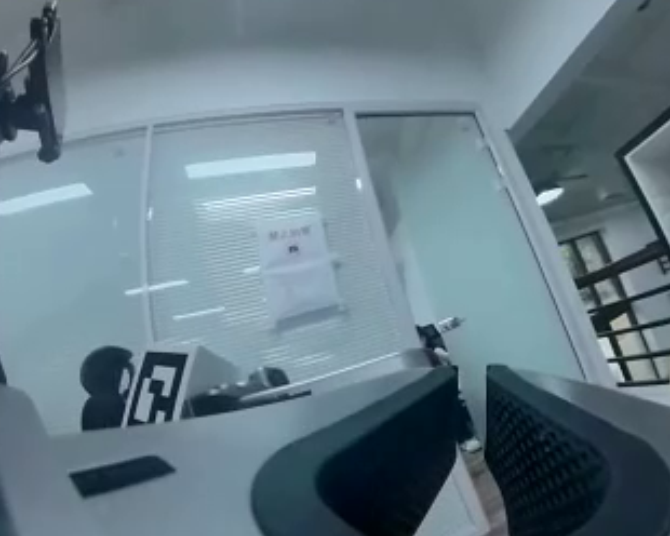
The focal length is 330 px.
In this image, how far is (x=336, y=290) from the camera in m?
1.583

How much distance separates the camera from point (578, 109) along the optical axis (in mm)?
2757

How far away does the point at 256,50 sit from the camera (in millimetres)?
1954

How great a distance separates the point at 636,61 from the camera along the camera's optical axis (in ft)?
6.413

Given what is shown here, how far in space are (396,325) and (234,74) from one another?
173.4 centimetres

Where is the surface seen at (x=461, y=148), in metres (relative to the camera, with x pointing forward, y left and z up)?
(1.922, -0.787, 0.780)

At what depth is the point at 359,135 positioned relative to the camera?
1866 mm

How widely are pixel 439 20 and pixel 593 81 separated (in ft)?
6.309

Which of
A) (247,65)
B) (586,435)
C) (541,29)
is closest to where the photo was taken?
(586,435)

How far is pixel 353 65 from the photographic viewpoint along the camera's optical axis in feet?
6.472

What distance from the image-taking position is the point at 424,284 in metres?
1.716

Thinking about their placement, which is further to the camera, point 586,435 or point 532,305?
point 532,305

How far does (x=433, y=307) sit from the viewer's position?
169.0 centimetres

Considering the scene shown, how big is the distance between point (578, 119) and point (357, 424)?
444.0cm

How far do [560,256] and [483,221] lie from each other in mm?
538

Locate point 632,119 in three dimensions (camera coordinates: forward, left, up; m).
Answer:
(2.694, -3.662, 1.850)

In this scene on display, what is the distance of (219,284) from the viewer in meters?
1.570

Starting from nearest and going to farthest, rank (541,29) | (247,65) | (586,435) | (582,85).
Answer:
(586,435) → (541,29) → (247,65) → (582,85)

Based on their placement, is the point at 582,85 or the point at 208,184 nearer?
the point at 208,184

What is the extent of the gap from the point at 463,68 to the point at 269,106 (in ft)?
4.790

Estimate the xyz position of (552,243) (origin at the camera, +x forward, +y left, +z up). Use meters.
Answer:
(1.680, -1.290, 0.117)

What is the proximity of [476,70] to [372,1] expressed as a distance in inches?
38.69

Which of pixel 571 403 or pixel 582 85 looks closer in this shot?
pixel 571 403
